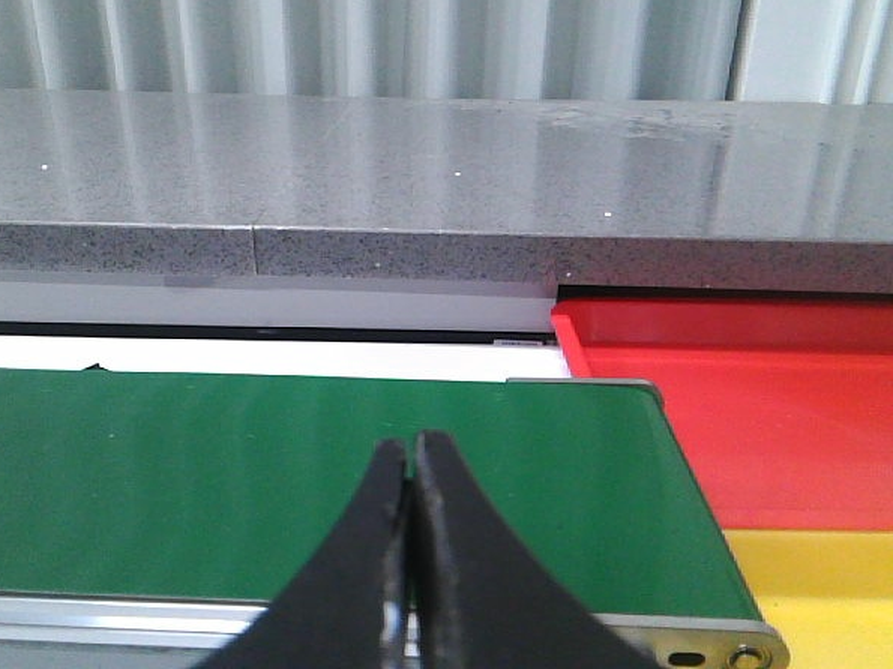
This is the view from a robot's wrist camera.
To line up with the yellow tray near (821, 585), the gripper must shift right.
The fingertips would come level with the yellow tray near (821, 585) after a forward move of 6.7 in.
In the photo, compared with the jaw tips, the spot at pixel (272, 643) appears lower.
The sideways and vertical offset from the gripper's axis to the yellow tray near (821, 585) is 7.1 in to the right and 6.7 in down.
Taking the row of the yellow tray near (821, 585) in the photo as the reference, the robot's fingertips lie above it.
